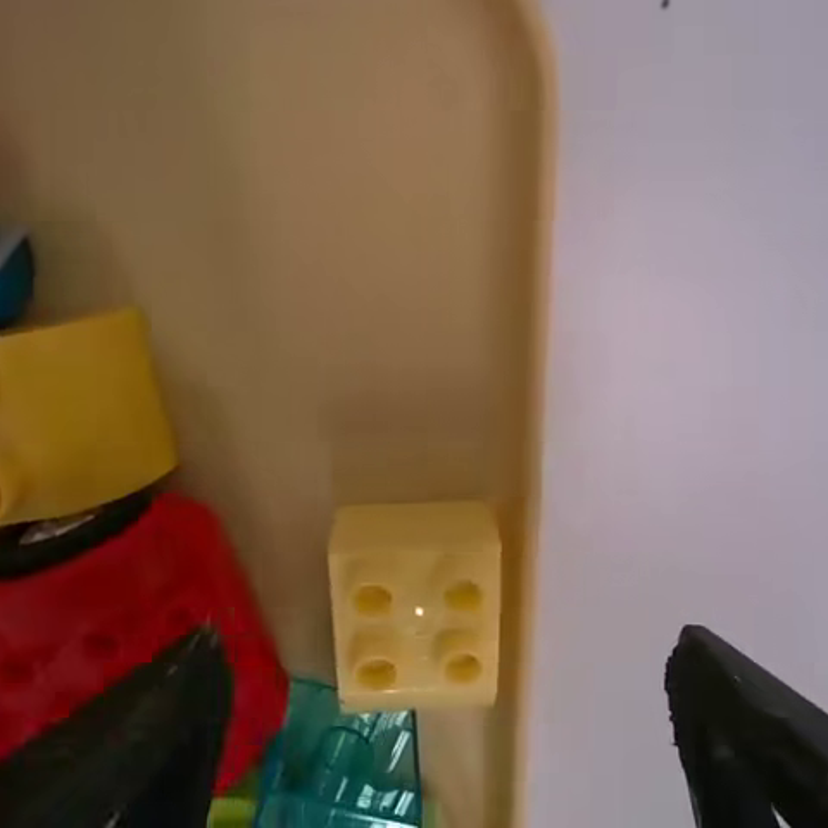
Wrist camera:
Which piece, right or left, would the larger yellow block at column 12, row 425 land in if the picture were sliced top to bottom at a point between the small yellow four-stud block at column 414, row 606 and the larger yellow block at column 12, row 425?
left

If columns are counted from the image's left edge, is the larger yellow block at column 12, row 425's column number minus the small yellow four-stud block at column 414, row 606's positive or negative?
negative

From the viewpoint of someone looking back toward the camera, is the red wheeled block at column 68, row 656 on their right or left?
right

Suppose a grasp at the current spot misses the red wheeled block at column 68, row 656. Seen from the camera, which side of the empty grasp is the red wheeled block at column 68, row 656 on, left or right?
left

